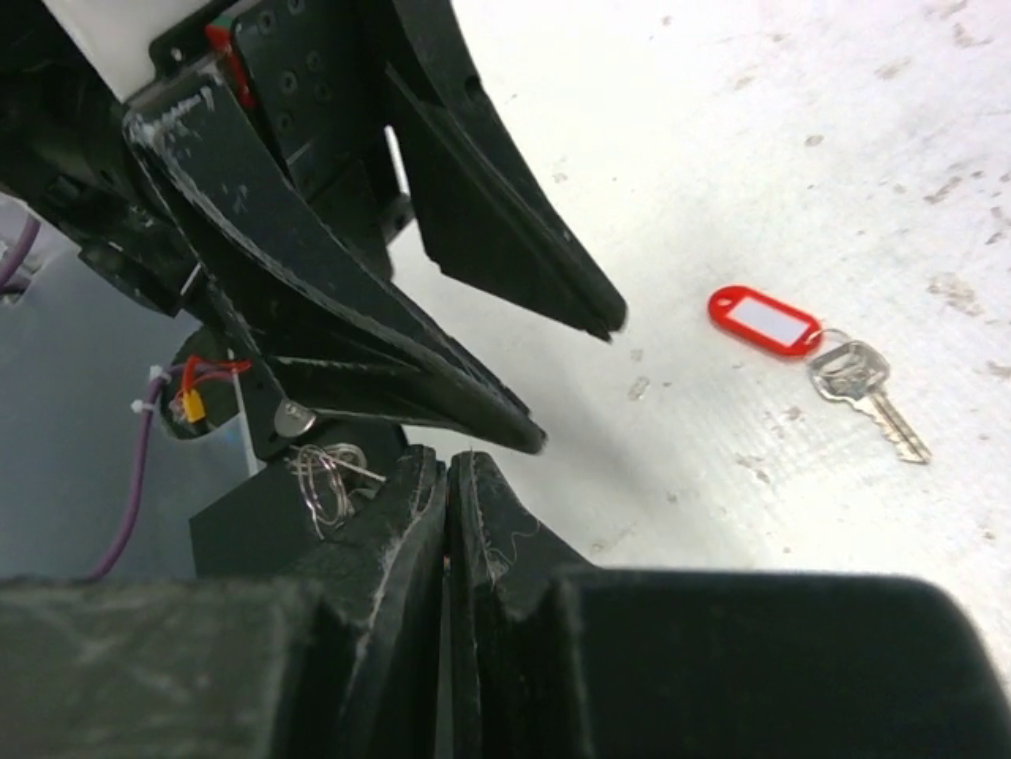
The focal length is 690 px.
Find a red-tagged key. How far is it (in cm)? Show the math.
Location: (752, 315)
Edges: (710, 297), (817, 345)
Size in the image = sqrt((817 - 710)^2 + (345 - 297)^2) = 117 px
Physical size ≈ 4.8 cm
Depth = focal length * physical size / size in the image = 690 * 4.8 / 117 = 28.3 cm
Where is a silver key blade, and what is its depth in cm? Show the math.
Location: (910, 449)
Edges: (865, 395), (927, 463)
Size in the image = sqrt((927 - 865)^2 + (463 - 395)^2) = 92 px
Physical size ≈ 3.1 cm
Depth = focal length * physical size / size in the image = 690 * 3.1 / 92 = 23.2 cm
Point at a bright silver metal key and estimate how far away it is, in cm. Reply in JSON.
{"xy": [849, 370], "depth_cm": 26.2}
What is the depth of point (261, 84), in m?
0.16
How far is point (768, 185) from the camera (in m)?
0.32
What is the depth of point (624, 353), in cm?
31.1
